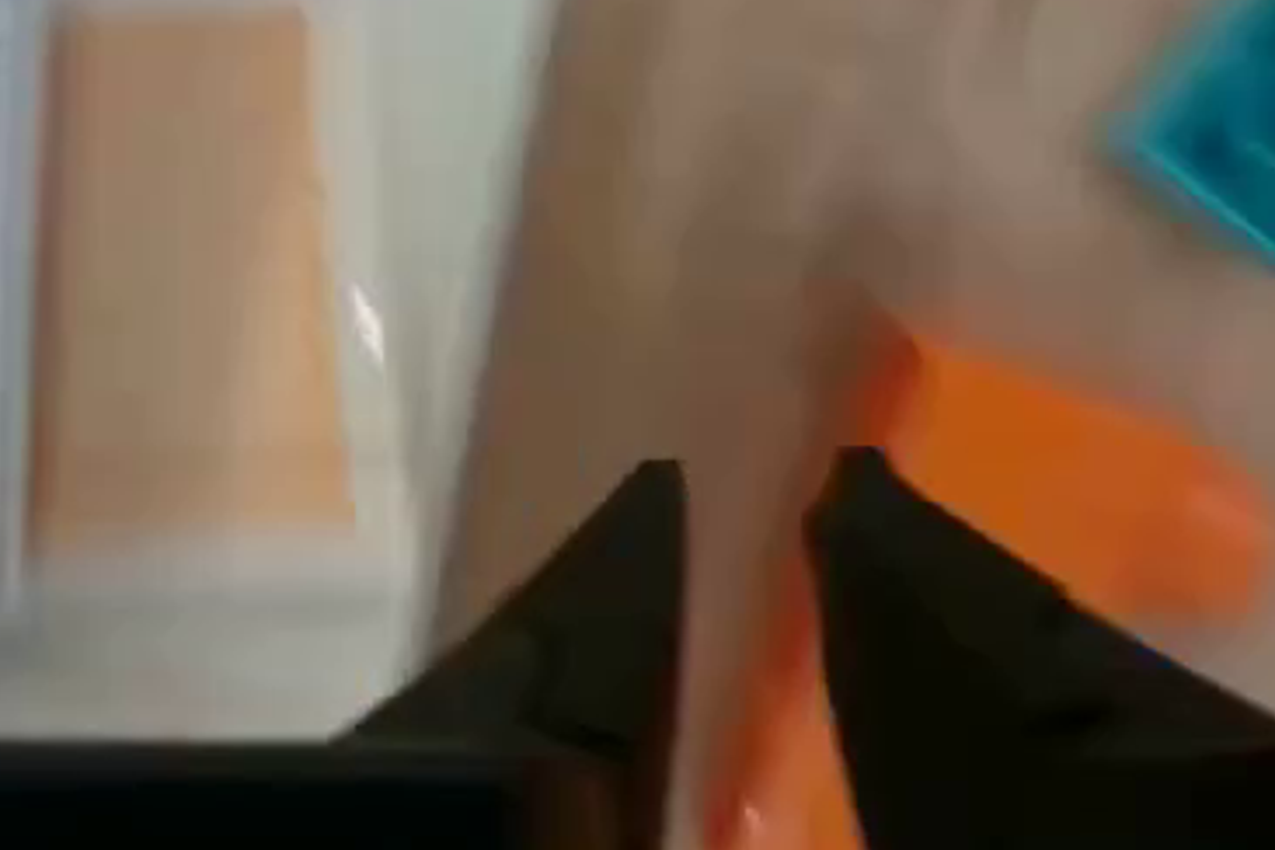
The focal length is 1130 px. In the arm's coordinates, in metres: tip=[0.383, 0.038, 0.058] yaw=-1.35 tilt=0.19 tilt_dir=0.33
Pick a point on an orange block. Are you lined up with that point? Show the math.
Orange block: pixel (1050, 496)
Where the gripper would land: (719, 355)
Error right in the image ≈ 0.043 m
Error up in the image ≈ -0.013 m
Image right, in the arm's axes = (cos(yaw), sin(yaw)) = (cos(-1.35), sin(-1.35)) = (0.219, -0.976)
Image up, in the arm's axes = (-sin(yaw), cos(yaw)) = (0.976, 0.219)
Move = error right × image right + error up × image up = 0.043 × (0.219, -0.976) + (-0.013) × (0.976, 0.219) = (-0.003, -0.045) m
Target = tip + move = (0.383, 0.038) + (-0.003, -0.045) = (0.380, -0.007) m
Length of the move = √((-0.003)² + (-0.045)²) = 0.045 m
Lined up (within 0.02 m)? 0.045 ≥ 0.02, so no
